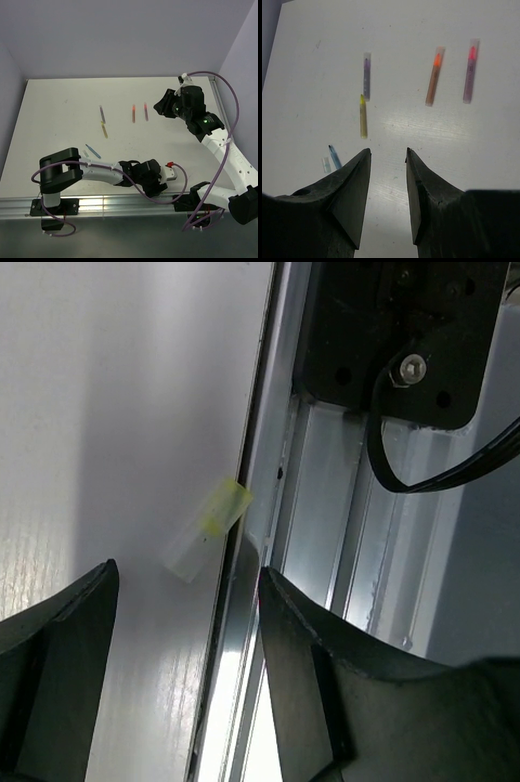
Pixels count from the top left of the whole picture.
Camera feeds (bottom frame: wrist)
Question: Judging by the image, how wide do you think the yellow-green pen cap at (207, 531) is?
Answer: 1.3 centimeters

Question: How much does the yellow-green pen cap at (207, 531) measure along its longest side?
1) 8.1 centimeters 2) 4.1 centimeters 3) 2.0 centimeters
Answer: 2

Question: Depth of the yellow-green pen cap at (207, 531) from the viewer?
1) 15.7 centimeters 2) 8.0 centimeters
Answer: 1

Question: Say the depth of the metal rail at (314, 511).
1) 35.1 centimeters 2) 76.3 centimeters 3) 16.2 centimeters 4) 7.5 centimeters
Answer: 3

